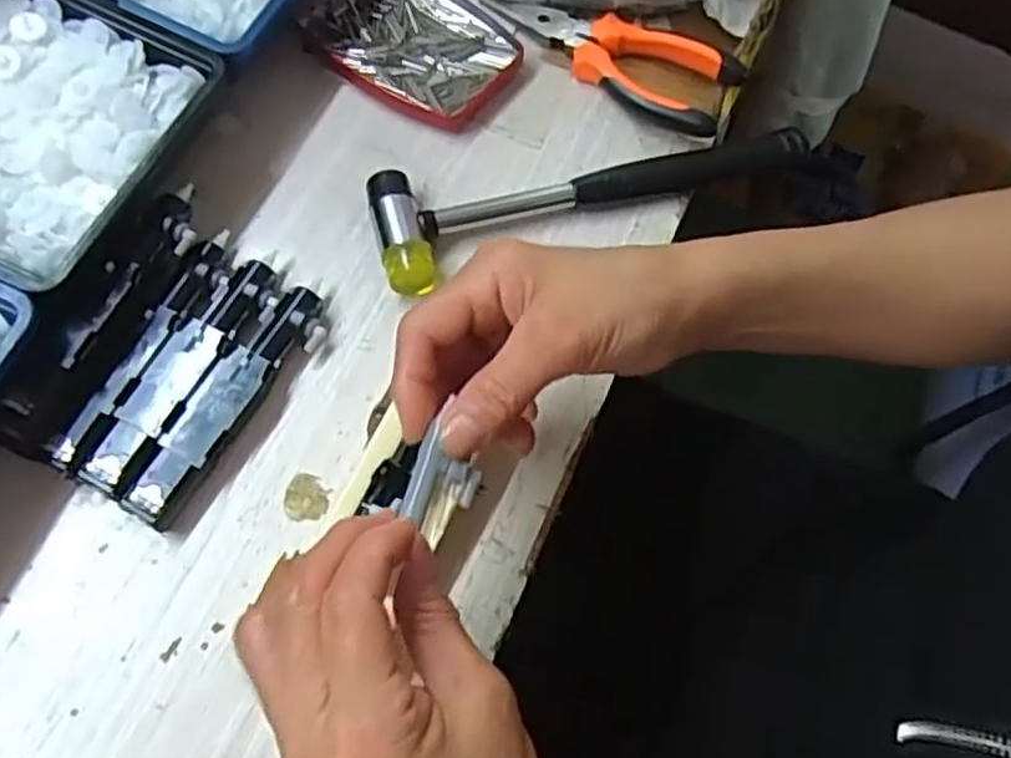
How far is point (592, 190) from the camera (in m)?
0.412
